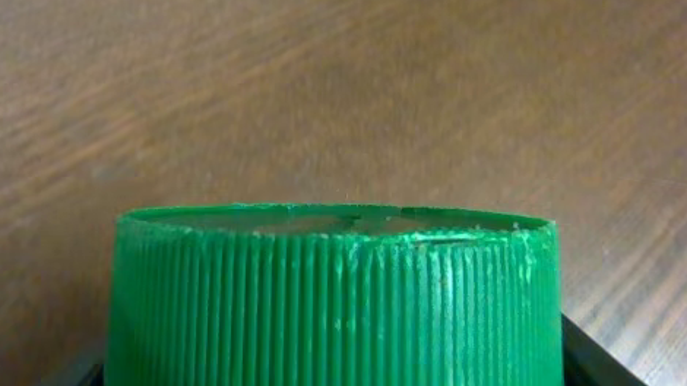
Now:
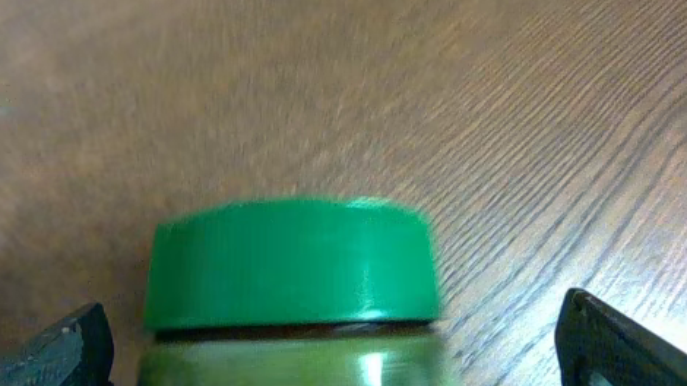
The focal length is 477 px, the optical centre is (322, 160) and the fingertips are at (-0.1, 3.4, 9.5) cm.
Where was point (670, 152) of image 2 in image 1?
out of view
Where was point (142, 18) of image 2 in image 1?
[221, 99]
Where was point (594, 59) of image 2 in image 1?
[631, 155]
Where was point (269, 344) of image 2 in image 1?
out of view
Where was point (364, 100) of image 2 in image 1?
[414, 184]
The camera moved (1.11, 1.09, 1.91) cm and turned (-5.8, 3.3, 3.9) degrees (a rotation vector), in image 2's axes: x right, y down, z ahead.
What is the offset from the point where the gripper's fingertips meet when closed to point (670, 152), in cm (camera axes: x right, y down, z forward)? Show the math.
Match in image 1: out of view, so can't triangulate
Estimated depth ≈ 20.3 cm
Right of the camera ≈ 15.0 cm
Down from the camera ≈ -0.3 cm
From the fingertips = (right, down, depth) - fingertips = (15.0, -0.3, 20.3) - (-0.1, 3.4, 9.5) = (15.1, -3.7, 10.8) cm
Between the fingers? no
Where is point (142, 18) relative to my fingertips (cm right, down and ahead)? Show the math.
Match in image 1: (221, 99)
Lens distortion: small
With the camera's turn undone = (221, 99) rotated by (5.8, -3.3, -3.9) degrees = (184, 56)
Disparity in x = 184 - 142 = 42 px
Pixels from centre = 184 - 322 = -138 px
Depth = (focal length * move right - pixels from centre * move ahead) / disparity = (477 * 1.11 - (-138) * 1.91) / 42 = (529.47 - (-263.58)) / 42 = 793.05 / 42 = 18.9 cm
Right of the camera = (x - centre x) * depth / focal length = (142 - 322) * 18.9 / 477 = -7.1 cm
Down from the camera = (y - centre y) * depth / focal length = (18 - 160) * 18.9 / 477 = -5.6 cm
From the fingertips = (right, down, depth) - fingertips = (-7.1, -5.6, 18.9) - (-0.1, 3.4, 9.5) = (-7.0, -9.0, 9.4) cm
Between the fingers? no
